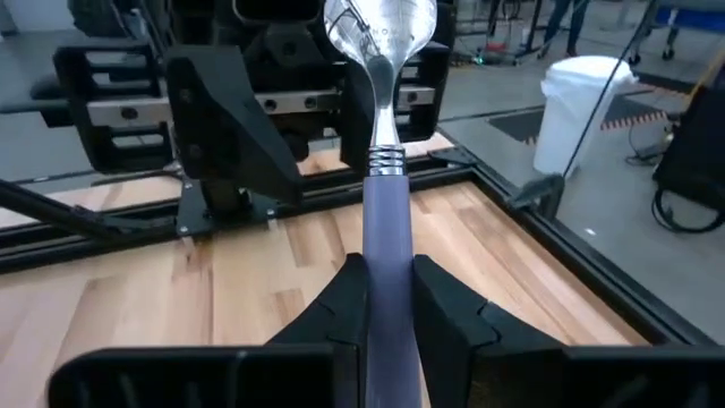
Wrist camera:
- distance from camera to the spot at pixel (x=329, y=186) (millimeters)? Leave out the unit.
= 549
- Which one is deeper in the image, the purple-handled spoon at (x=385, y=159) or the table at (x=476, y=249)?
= table
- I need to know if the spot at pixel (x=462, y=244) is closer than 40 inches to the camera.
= yes
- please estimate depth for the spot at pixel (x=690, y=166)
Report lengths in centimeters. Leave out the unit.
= 186.2
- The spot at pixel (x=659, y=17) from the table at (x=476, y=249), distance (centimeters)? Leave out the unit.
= 514.3
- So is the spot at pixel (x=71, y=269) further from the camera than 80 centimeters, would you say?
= no
